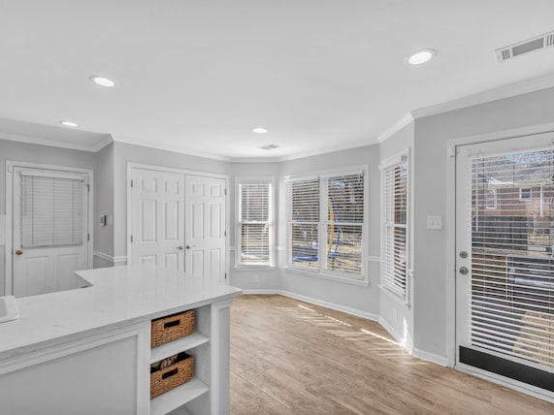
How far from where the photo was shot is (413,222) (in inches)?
116

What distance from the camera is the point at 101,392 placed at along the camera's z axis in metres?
1.35

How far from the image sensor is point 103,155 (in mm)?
4205

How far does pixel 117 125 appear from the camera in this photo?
11.2 feet

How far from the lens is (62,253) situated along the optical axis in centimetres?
416

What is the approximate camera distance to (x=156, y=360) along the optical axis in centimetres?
152

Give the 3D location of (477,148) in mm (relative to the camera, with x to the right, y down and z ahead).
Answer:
(1765, -516, 2531)

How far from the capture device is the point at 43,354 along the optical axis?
119cm

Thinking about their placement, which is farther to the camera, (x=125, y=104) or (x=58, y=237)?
(x=58, y=237)

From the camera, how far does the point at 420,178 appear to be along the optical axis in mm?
2891

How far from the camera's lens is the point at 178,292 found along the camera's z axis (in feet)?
6.14

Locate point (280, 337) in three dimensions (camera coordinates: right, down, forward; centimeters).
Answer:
(5, 151, 334)

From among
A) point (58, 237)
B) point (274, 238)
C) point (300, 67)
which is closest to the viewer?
point (300, 67)

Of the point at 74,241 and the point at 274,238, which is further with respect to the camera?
the point at 274,238

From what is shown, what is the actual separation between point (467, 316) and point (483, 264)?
501 millimetres

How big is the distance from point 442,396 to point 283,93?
2760 mm

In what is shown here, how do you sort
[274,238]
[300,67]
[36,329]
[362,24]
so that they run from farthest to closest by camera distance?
[274,238], [300,67], [362,24], [36,329]

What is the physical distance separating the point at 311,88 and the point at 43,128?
130 inches

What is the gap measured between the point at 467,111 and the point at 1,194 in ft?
17.8

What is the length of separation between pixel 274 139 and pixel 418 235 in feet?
7.15

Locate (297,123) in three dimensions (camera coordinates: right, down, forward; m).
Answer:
(0.23, -0.96, 3.29)

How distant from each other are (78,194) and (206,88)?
3168 millimetres

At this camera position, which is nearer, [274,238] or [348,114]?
[348,114]
